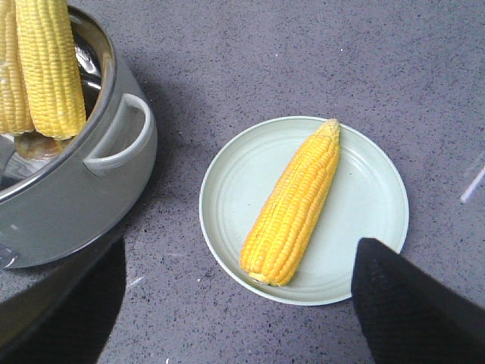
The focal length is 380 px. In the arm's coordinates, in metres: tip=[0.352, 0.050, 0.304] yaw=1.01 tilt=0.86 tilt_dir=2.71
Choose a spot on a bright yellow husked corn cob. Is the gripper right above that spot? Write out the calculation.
Bright yellow husked corn cob: at (278, 238)
Going straight down, the gripper lands at: (276, 331)
Error right in the image: about 0.007 m
Error up in the image: about 0.070 m
Image right, in the arm's axes = (cos(yaw), sin(yaw)) = (cos(1.01), sin(1.01)) = (0.532, 0.847)
Image up, in the arm's axes = (-sin(yaw), cos(yaw)) = (-0.847, 0.532)
Move = error right * image right + error up * image up = 0.007 * (0.532, 0.847) + 0.070 * (-0.847, 0.532) = (-0.056, 0.043) m
Goal = tip + move = (0.352, 0.050) + (-0.056, 0.043) = (0.296, 0.093) m
Distance to move = sqrt((-0.056)^2 + 0.043^2) = 0.071 m
Lined up (within 0.02 m)? 0.071 >= 0.02, so no
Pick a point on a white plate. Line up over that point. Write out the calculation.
White plate: at (366, 205)
Going straight down, the gripper lands at: (276, 331)
Error right in the image: about 0.093 m
Error up in the image: about 0.114 m
Image right, in the arm's axes = (cos(yaw), sin(yaw)) = (cos(1.01), sin(1.01)) = (0.532, 0.847)
Image up, in the arm's axes = (-sin(yaw), cos(yaw)) = (-0.847, 0.532)
Move = error right * image right + error up * image up = 0.093 * (0.532, 0.847) + 0.114 * (-0.847, 0.532) = (-0.047, 0.139) m
Goal = tip + move = (0.352, 0.050) + (-0.047, 0.139) = (0.305, 0.189) m
Distance to move = sqrt((-0.047)^2 + 0.139^2) = 0.147 m
Already lined up (within 0.02 m)? 0.147 >= 0.02, so no
